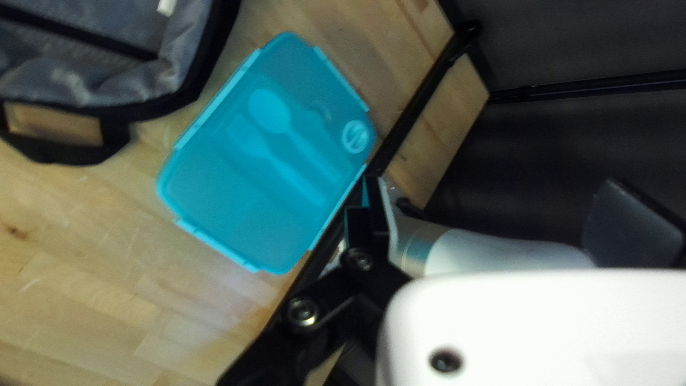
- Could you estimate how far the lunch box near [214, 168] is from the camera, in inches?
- Looks like 14.6 in.
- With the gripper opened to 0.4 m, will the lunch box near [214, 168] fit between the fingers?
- Yes.
